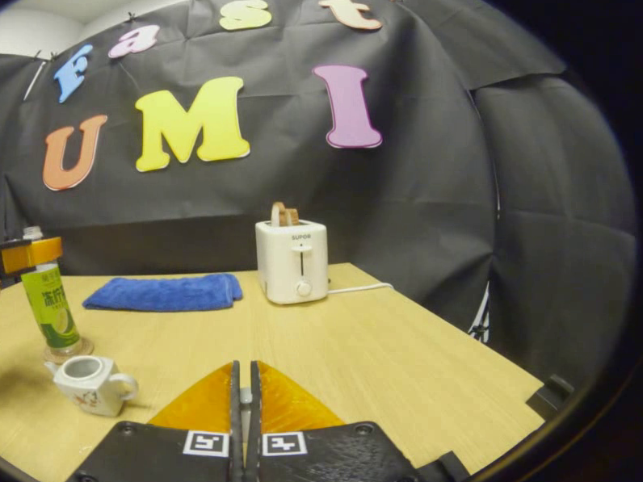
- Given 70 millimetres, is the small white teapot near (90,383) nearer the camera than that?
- no
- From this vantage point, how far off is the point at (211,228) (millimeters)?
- about 721 millimetres
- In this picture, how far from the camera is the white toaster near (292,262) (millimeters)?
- about 502 millimetres
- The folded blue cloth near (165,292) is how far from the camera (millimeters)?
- about 515 millimetres
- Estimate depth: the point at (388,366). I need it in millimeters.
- about 296 millimetres
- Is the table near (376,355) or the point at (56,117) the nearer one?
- the table near (376,355)
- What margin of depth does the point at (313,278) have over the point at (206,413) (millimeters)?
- about 446 millimetres
